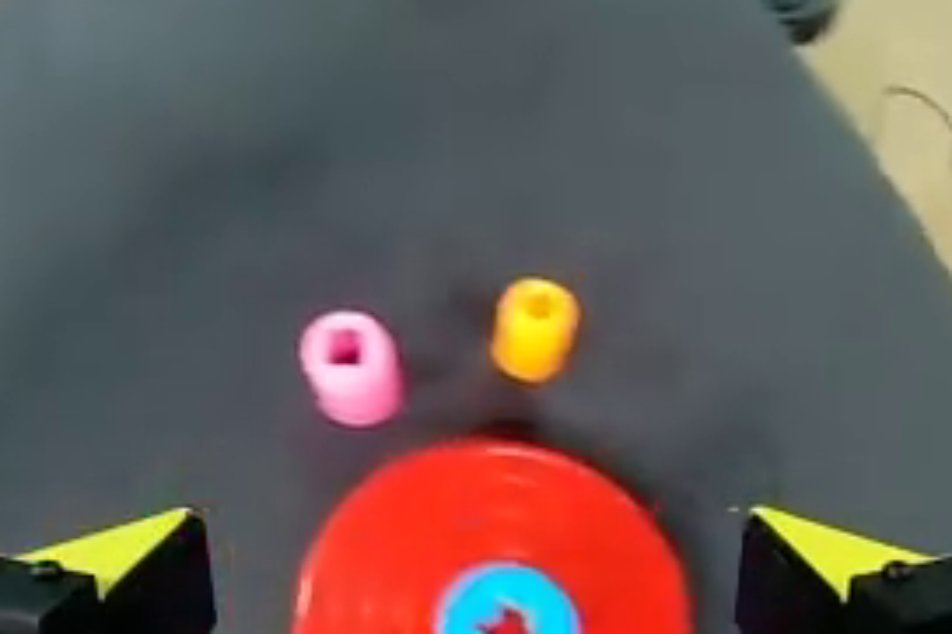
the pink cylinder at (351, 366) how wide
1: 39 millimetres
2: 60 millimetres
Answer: 1
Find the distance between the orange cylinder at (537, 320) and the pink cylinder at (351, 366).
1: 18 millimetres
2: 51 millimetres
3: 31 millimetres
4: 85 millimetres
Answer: 4
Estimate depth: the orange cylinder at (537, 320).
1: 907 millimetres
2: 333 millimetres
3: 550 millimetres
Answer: 2
